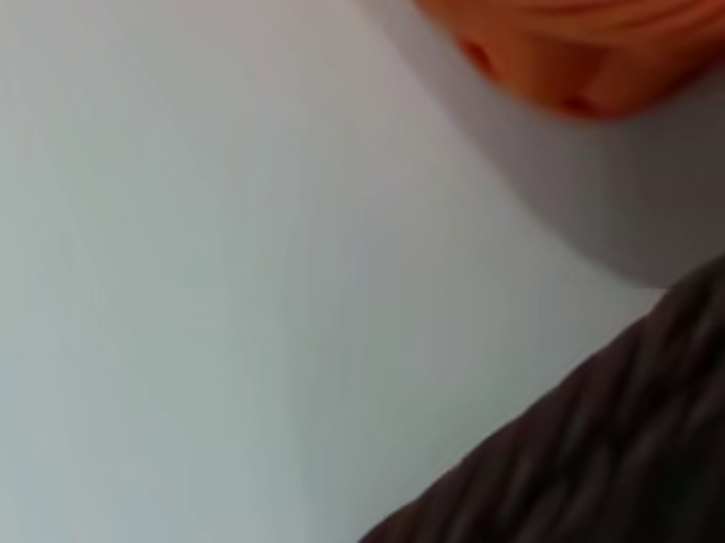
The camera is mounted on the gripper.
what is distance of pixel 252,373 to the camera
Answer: The distance between the lens and pixel 252,373 is 29.7 cm.
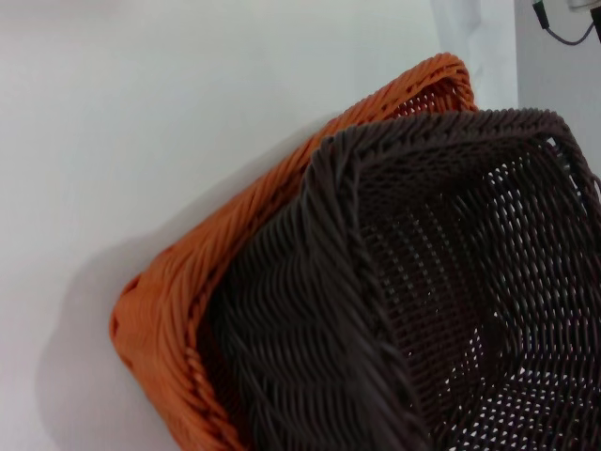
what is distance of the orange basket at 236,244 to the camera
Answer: The distance between the lens and the orange basket at 236,244 is 23.4 cm.
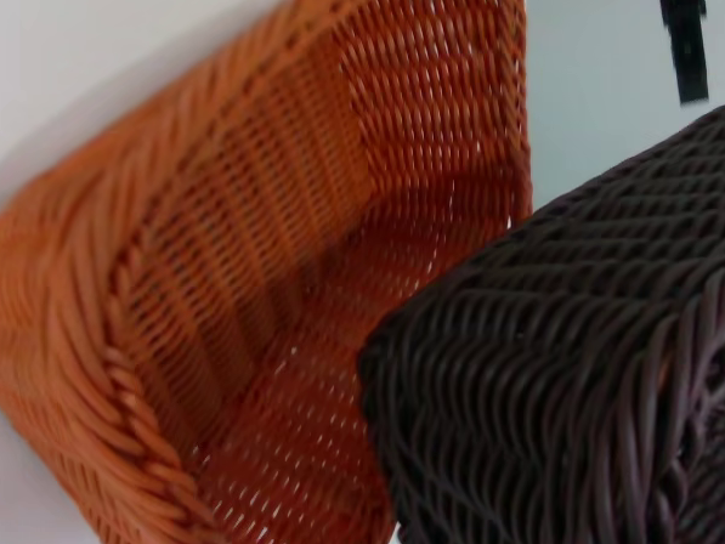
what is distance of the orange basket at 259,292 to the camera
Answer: The distance between the lens and the orange basket at 259,292 is 33.0 cm.
